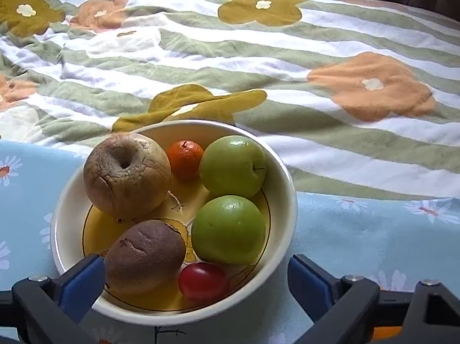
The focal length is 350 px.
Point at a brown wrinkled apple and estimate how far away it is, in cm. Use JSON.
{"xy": [128, 171], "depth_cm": 26.6}
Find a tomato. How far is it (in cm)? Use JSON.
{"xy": [203, 283], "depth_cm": 22.8}
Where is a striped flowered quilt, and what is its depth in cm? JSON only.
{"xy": [373, 99], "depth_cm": 63.4}
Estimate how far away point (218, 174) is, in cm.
27.9
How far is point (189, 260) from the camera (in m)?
0.267
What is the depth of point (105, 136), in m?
0.693
